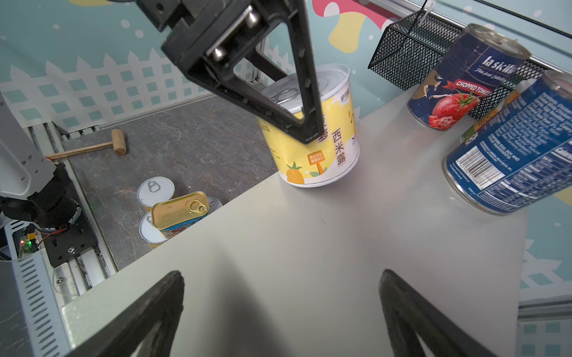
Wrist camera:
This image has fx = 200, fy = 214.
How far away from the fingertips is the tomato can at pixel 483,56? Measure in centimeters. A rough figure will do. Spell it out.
thirty-two centimetres
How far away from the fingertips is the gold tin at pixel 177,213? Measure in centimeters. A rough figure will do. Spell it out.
thirty-five centimetres
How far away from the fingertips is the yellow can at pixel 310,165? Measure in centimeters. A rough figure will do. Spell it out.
eight centimetres
